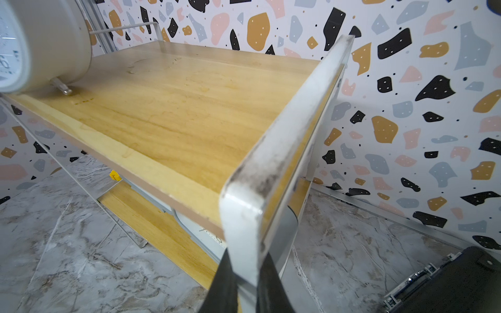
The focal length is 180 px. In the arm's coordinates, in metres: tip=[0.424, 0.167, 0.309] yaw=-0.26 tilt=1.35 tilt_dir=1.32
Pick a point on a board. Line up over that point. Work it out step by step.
Board: at (176, 108)
Spot straight below the gripper: (248, 255)
Offset right in the image ≈ -0.050 m
Offset up in the image ≈ 0.076 m
Image right, in the arm's axes = (cos(yaw), sin(yaw)) = (cos(-0.26), sin(-0.26)) = (0.966, -0.257)
Image up, in the arm's axes = (-sin(yaw), cos(yaw)) = (0.257, 0.966)
Move = offset right × image right + offset up × image up = -0.050 × (0.966, -0.257) + 0.076 × (0.257, 0.966) = (-0.029, 0.086) m
Target = tip + move = (0.424, 0.167) + (-0.029, 0.086) = (0.395, 0.253) m
Distance to move = √((-0.029)² + 0.086²) = 0.091 m
Lined up before the move (within 0.02 m)? 0.091 ≥ 0.02, so no
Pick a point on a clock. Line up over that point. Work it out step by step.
Clock: at (48, 46)
Spot straight below the gripper: (248, 255)
Offset right in the image ≈ -0.140 m
Offset up in the image ≈ 0.099 m
Image right, in the arm's axes = (cos(yaw), sin(yaw)) = (cos(-0.26), sin(-0.26)) = (0.966, -0.257)
Image up, in the arm's axes = (-sin(yaw), cos(yaw)) = (0.257, 0.966)
Move = offset right × image right + offset up × image up = -0.140 × (0.966, -0.257) + 0.099 × (0.257, 0.966) = (-0.110, 0.132) m
Target = tip + move = (0.424, 0.167) + (-0.110, 0.132) = (0.314, 0.299) m
Distance to move = √((-0.110)² + 0.132²) = 0.172 m
Lined up before the move (within 0.02 m)? 0.172 ≥ 0.02, so no
